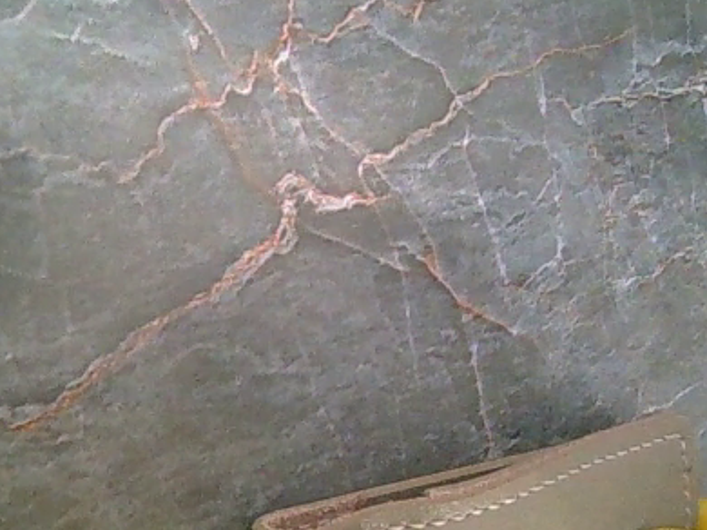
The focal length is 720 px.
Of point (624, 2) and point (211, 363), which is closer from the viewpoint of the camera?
point (211, 363)

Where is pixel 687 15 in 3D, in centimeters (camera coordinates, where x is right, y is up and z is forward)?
(5.8, 4.3, 13.2)

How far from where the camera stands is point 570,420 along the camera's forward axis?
122 mm

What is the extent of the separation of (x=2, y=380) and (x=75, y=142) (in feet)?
0.086

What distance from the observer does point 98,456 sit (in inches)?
3.05

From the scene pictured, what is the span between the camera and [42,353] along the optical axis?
7.4 cm

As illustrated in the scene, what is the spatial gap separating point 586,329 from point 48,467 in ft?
0.289

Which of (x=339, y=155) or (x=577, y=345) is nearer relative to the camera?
(x=339, y=155)

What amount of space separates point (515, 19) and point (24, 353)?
0.082 meters

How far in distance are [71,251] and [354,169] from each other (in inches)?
1.48

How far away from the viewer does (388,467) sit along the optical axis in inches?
3.98

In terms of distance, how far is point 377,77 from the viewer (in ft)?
0.315

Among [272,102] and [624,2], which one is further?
[624,2]

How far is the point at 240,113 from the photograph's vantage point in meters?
0.085

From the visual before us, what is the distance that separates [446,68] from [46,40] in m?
0.053

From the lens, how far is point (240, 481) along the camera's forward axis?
3.45 inches

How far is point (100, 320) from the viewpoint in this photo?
7.7 centimetres

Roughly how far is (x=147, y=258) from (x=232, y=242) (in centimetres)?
1.1

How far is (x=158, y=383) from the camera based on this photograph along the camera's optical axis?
3.19 inches

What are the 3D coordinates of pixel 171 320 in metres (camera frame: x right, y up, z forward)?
(-0.021, -0.006, 0.082)

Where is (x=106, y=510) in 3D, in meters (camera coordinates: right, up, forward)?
(-0.029, -0.028, 0.078)
